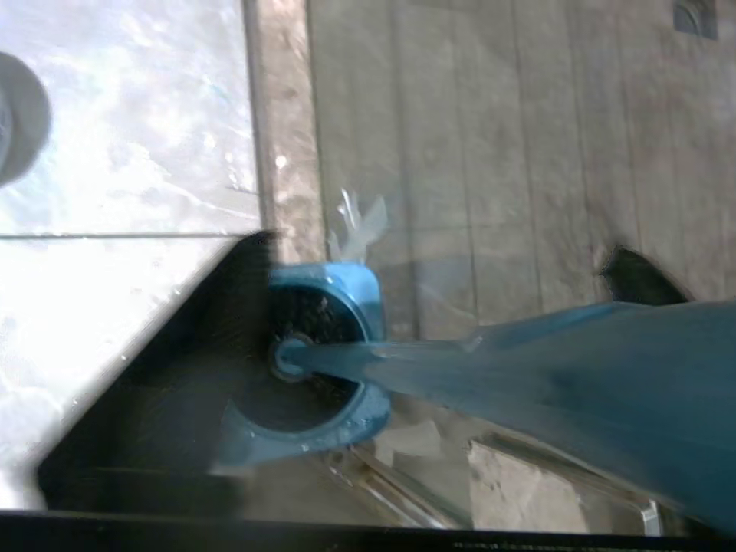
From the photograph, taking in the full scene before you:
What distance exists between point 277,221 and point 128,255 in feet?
0.40

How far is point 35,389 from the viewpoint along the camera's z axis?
367 millimetres

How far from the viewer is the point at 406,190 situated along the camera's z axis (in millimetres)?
452

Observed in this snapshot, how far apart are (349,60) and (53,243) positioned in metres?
0.28

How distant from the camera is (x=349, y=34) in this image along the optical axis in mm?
437

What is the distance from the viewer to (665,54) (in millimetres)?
628

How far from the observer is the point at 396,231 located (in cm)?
44.7

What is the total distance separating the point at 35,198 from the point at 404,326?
30.9 cm

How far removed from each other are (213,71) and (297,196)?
148mm

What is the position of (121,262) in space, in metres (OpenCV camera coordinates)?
(-0.193, -0.011, 0.397)

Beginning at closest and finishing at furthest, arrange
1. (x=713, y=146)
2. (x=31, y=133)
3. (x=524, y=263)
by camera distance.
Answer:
(x=31, y=133) < (x=524, y=263) < (x=713, y=146)

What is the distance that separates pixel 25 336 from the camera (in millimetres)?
369

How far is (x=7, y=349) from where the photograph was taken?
0.36m

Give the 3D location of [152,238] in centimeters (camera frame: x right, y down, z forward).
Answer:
(-17.3, -3.1, 40.7)

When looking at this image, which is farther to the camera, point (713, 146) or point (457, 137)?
point (713, 146)

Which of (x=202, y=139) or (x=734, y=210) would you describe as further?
(x=734, y=210)

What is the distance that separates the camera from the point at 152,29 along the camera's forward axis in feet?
1.39

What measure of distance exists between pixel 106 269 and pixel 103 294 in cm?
1.9

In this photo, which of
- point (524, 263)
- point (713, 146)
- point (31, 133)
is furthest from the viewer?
point (713, 146)

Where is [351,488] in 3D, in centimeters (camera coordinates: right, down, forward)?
(-1.4, 18.4, 42.6)

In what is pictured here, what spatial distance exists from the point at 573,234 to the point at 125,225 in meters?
0.43

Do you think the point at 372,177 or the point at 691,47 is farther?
the point at 691,47

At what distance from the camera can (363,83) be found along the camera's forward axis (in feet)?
1.44
